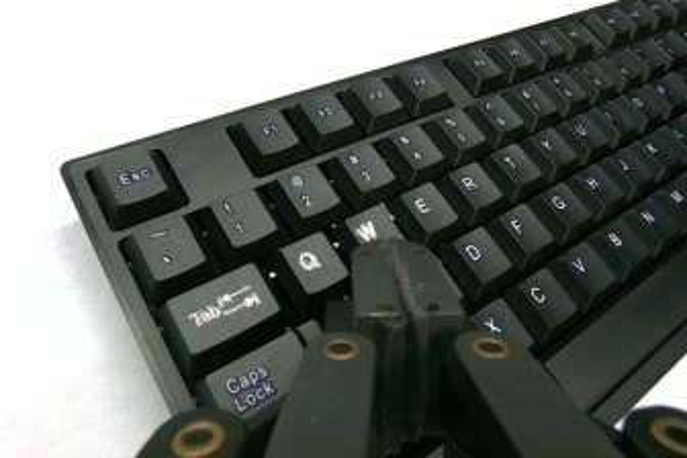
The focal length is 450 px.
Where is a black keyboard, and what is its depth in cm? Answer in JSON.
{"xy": [557, 150], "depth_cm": 14.8}
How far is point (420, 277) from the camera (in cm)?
8.5
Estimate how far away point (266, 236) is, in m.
0.11
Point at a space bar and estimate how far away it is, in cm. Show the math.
Pixel: (602, 354)
Edge pixels: (643, 282), (680, 325)
Span in the image = √((680 - 643)² + (325 - 282)²) = 57 px
Real span ≈ 1.6 cm
Depth = focal length · real span / span in the image = 450 · 1.6 / 57 = 12.6 cm
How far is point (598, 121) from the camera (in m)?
0.16
